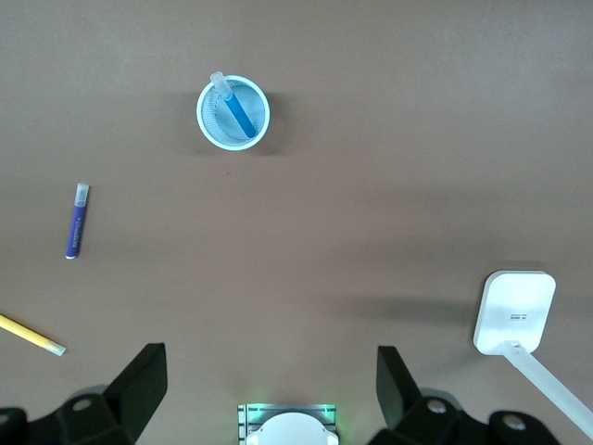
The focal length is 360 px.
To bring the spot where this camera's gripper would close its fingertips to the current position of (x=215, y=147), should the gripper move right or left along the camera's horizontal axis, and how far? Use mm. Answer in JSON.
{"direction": "left", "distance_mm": 118}

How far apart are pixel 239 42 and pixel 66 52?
24.8 centimetres

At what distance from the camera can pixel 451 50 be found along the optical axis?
1.693 feet

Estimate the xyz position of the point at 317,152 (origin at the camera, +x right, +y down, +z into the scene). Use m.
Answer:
(0.029, -0.111, 0.558)

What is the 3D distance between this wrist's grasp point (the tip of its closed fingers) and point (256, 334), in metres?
0.519

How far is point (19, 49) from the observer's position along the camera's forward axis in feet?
1.657

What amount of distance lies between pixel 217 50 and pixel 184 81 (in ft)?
0.212

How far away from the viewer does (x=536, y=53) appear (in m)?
0.519

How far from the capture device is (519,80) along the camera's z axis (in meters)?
0.530

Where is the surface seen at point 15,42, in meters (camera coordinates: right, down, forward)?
(-0.400, -0.256, 0.503)

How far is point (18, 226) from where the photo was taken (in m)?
0.586

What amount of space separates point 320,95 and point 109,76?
1.012ft

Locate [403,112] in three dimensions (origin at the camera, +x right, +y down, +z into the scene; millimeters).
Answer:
(159, -169, 542)

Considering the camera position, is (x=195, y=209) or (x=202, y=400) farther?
(x=202, y=400)

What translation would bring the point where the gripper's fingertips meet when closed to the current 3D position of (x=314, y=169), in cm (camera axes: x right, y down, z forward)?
(3.6, -14.6, 40.3)

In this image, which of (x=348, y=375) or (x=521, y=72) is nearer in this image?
(x=521, y=72)

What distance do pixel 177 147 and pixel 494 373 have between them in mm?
717

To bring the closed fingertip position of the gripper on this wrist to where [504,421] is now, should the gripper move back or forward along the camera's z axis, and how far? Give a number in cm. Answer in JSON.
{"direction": "back", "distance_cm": 6.8}

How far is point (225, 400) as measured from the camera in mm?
705

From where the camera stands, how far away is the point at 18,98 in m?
0.525

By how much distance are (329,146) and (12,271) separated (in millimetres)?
579

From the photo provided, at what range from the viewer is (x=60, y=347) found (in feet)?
2.155

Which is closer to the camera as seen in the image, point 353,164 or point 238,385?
point 353,164

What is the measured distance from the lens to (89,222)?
587 mm

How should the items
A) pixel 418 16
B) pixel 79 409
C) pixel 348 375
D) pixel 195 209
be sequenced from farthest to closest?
pixel 348 375
pixel 195 209
pixel 418 16
pixel 79 409

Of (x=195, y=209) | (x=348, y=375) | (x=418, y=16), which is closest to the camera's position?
(x=418, y=16)

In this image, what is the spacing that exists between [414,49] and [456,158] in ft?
0.578
